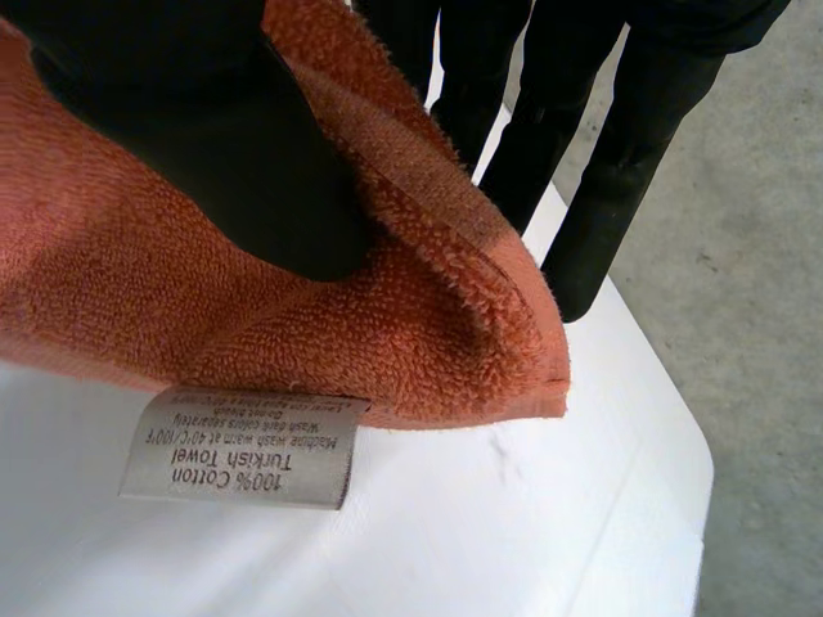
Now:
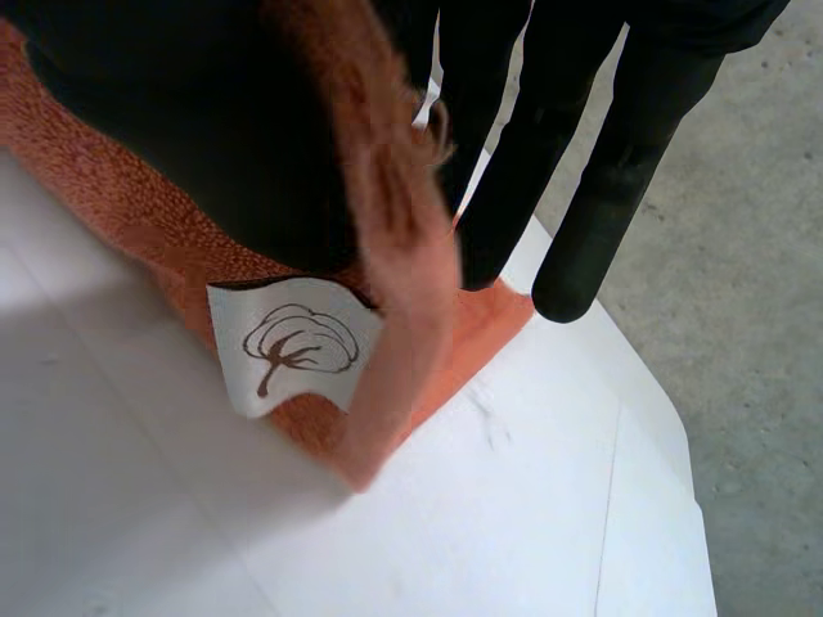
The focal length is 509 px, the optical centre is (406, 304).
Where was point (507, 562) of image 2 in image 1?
[498, 571]
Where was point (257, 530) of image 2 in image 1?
[330, 535]
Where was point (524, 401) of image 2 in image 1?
[540, 443]
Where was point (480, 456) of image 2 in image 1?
[491, 490]
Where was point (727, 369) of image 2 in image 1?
[763, 417]
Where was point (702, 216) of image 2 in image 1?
[756, 274]
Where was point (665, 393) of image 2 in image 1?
[700, 429]
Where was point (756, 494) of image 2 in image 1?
[779, 534]
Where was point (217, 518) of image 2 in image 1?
[308, 526]
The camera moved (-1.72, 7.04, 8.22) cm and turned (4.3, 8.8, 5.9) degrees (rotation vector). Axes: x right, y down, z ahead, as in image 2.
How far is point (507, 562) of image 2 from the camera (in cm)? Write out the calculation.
In image 1: (498, 571)
Lens distortion: small
Without the rotation = (498, 571) rotated by (-4.3, -8.8, -5.9) degrees = (451, 608)
Disparity in x = 451 − 507 = -56 px
Pixels from centre = 451 − 406 = 45 px
Depth = (focal length × move right − pixels from centre × move ahead) ÷ disparity = (509 × (-1.72) − 45 × 8.22) ÷ (-56) = (-875.48 − 369.9) ÷ (-56) = -1245.38 ÷ (-56) = 22.2 cm
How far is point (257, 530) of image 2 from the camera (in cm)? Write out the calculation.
In image 1: (330, 535)
Lens distortion: small
Without the rotation = (330, 535) rotated by (-4.3, -8.8, -5.9) degrees = (271, 603)
Disparity in y = 603 − 530 = 73 px
Pixels from centre = 603 − 304 = 299 px
Depth = (focal length × move down − pixels from centre × move ahead) ÷ disparity = (509 × 7.04 − 299 × 8.22) ÷ 73 = (3583.36 − 2457.78) ÷ 73 = 1125.58 ÷ 73 = 15.4 cm
